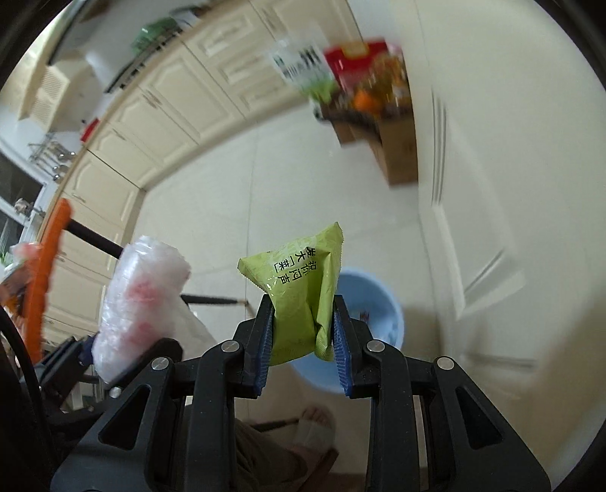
What's the distance between the surface at (215, 379) and the surface at (247, 111)?

58.7 inches

What's the distance between the surface at (380, 119) and the surface at (480, 214)?

18.8 inches

What's the distance between the surface at (244, 341) and the surface at (278, 154)?

46.3 inches

in the picture how much farther away the surface at (380, 119) is than the surface at (480, 214)

13.9 inches

